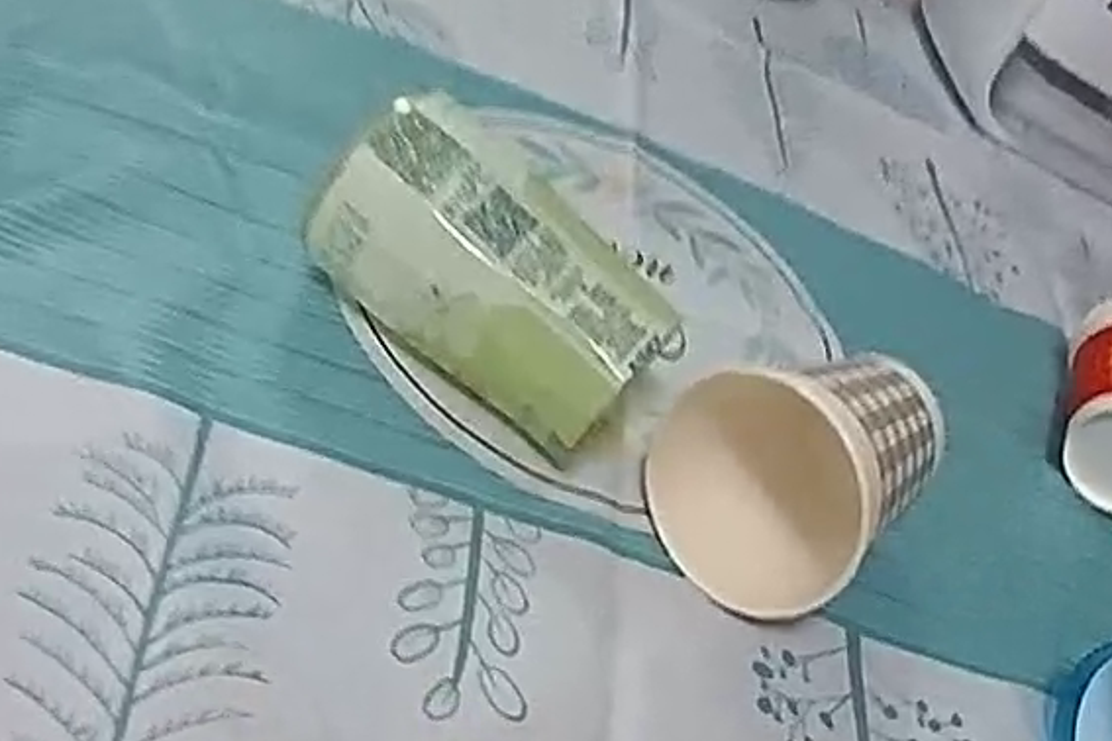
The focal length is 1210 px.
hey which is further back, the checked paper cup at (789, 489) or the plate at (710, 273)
The farther one is the plate.
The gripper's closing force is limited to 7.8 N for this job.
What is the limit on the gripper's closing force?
7.8 N.
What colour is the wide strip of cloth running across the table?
The strip of cloth is teal.
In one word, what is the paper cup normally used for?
Drinking.
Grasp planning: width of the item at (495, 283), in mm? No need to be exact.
Maybe 81 mm.
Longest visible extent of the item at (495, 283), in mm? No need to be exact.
It measures roughly 135 mm.
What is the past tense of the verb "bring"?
Brought.
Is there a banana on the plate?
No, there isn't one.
